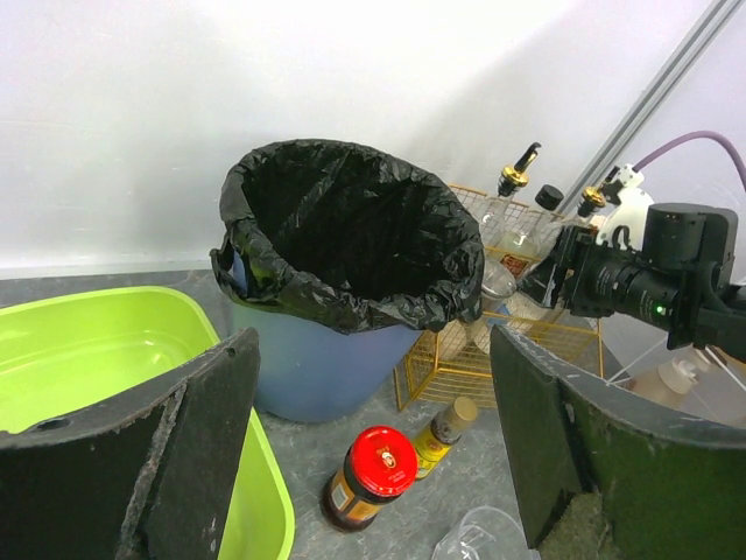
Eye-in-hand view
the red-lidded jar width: 0.057 metres
